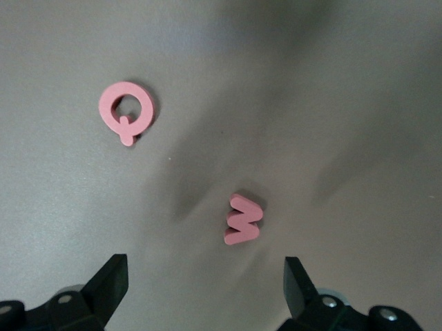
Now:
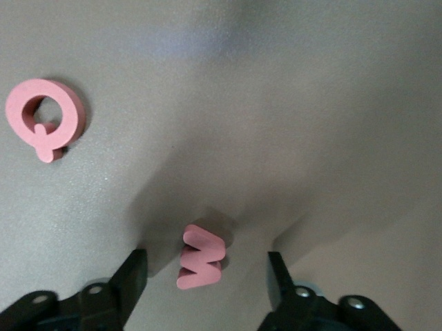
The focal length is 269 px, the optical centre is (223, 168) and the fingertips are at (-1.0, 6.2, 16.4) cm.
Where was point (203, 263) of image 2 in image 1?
[246, 223]
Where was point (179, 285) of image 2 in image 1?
[226, 241]
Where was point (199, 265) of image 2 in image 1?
[242, 225]
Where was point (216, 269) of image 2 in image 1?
[255, 227]
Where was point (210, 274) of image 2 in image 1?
[250, 232]
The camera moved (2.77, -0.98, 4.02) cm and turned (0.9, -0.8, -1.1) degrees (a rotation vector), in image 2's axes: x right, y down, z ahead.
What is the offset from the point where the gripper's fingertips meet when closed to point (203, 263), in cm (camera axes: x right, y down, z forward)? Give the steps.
In image 1: (246, 223)
Lens distortion: small
Without the rotation = (246, 223) rotated by (-0.9, 0.8, 1.1) degrees = (249, 228)
Shift in x = 249 - 203 = 46 px
Pixels from centre = 249 - 223 = 26 px
Depth = (focal length · move right - pixels from centre · move ahead) / shift = (269 · 2.77 - 26 · 4.02) / 46 = (745.13 - 104.52) / 46 = 640.61 / 46 = 13.9 cm
Right of the camera = (x - centre x) · depth / focal length = (203 - 223) · 13.9 / 269 = -1.0 cm
Down from the camera = (y - centre y) · depth / focal length = (263 - 168) · 13.9 / 269 = 4.9 cm
Offset = (right, down, depth) - fingertips = (-1.0, 4.9, 13.9) - (-1.0, 6.2, 16.4) = (0.0, -1.3, -2.5) cm
Would closing now pinch that exact spot? maybe
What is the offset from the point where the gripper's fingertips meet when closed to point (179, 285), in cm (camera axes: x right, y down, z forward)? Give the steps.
In image 1: (226, 241)
Lens distortion: small
Without the rotation = (226, 241) rotated by (-0.9, 0.8, 1.1) degrees = (228, 246)
Shift in x = 228 - 179 = 49 px
Pixels from centre = 228 - 223 = 5 px
Depth = (focal length · move right - pixels from centre · move ahead) / shift = (269 · 2.77 - 5 · 4.02) / 49 = (745.13 - 20.1) / 49 = 725.03 / 49 = 14.8 cm
Right of the camera = (x - centre x) · depth / focal length = (179 - 223) · 14.8 / 269 = -2.4 cm
Down from the camera = (y - centre y) · depth / focal length = (285 - 168) · 14.8 / 269 = 6.4 cm
Offset = (right, down, depth) - fingertips = (-2.4, 6.4, 14.8) - (-1.0, 6.2, 16.4) = (-1.4, 0.2, -1.6) cm
Would closing now pinch that exact spot? yes
